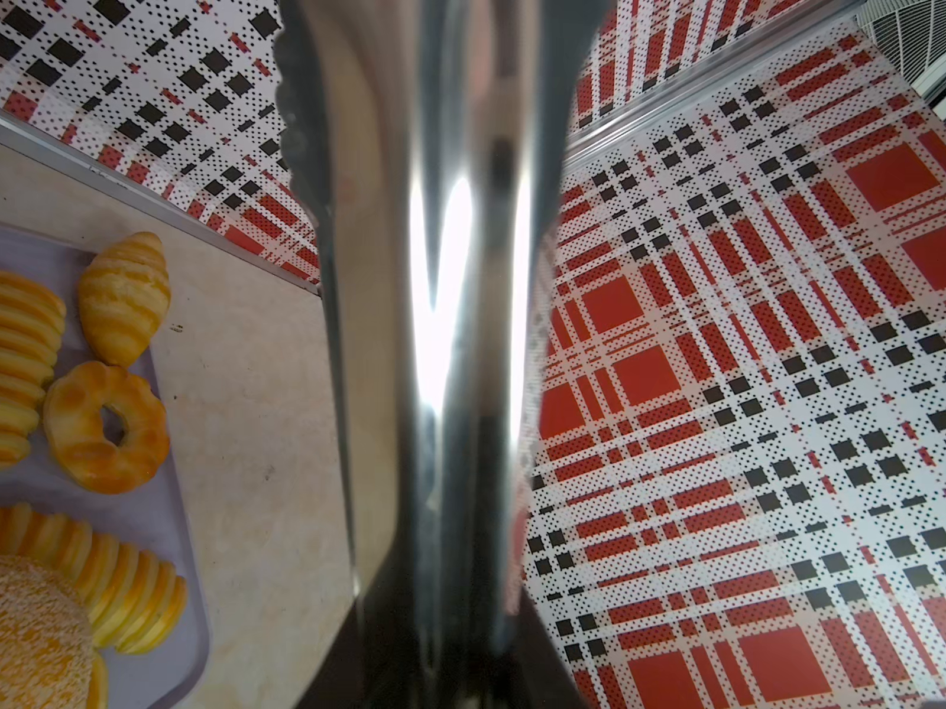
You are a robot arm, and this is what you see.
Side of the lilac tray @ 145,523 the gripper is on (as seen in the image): right
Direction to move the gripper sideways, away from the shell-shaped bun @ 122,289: right.
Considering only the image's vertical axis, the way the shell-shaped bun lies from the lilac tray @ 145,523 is up.
